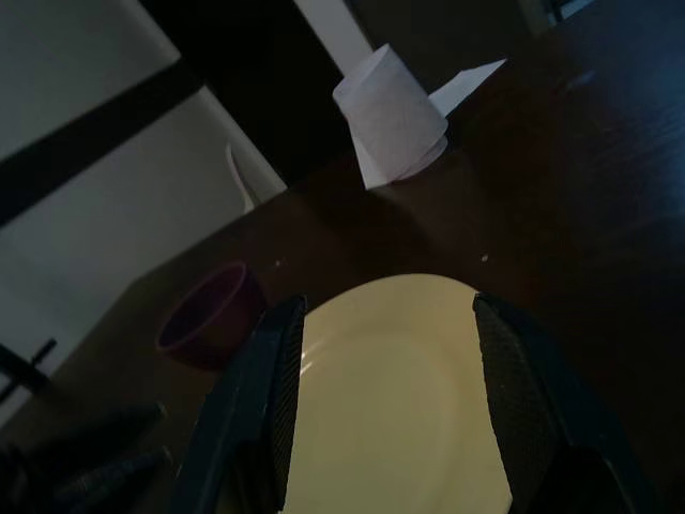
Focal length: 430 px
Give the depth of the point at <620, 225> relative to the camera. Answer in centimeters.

23.3 cm

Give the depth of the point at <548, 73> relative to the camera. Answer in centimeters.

44.3 cm

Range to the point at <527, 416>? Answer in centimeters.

7.9 cm

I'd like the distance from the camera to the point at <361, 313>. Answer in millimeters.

293 mm

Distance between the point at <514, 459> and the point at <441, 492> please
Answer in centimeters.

10.8 cm

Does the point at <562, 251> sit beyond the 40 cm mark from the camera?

nope

